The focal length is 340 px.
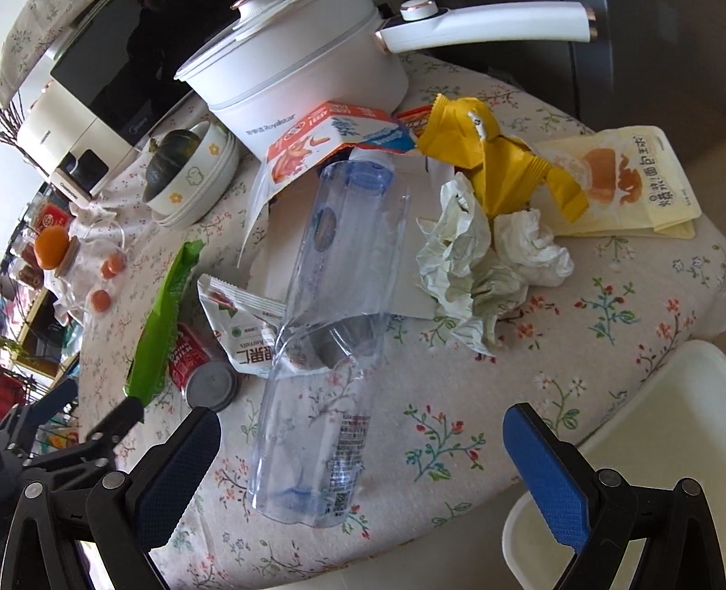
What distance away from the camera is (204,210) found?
0.408 m

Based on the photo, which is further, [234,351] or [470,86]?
[470,86]

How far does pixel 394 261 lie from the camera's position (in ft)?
0.696

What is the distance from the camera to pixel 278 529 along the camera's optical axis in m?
0.196

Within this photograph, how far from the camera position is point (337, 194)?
203 millimetres

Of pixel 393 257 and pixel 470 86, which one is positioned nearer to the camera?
pixel 393 257

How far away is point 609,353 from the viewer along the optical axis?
6.06 inches

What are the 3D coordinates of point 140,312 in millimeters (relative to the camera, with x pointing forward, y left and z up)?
(412, 324, -9)

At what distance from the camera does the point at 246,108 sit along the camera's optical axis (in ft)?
0.892

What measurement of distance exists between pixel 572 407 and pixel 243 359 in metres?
0.213

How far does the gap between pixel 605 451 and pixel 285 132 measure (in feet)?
1.191

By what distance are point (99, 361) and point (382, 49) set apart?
1.947 ft

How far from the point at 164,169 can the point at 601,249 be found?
0.480 m

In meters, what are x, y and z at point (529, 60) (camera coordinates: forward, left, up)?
(0.360, -0.245, 0.366)

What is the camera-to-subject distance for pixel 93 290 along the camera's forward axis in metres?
0.541

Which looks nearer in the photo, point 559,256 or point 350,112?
point 559,256

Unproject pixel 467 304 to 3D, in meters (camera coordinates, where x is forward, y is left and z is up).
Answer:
(0.167, -0.052, 0.001)

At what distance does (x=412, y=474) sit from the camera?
0.178 meters

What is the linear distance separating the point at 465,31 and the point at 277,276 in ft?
0.896

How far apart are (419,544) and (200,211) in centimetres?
44.4

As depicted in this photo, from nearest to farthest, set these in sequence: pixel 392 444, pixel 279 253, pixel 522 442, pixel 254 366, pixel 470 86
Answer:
pixel 522 442 → pixel 392 444 → pixel 254 366 → pixel 279 253 → pixel 470 86

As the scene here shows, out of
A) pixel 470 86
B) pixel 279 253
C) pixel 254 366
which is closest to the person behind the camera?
pixel 254 366

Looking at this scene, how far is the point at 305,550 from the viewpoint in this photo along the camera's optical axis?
182 mm
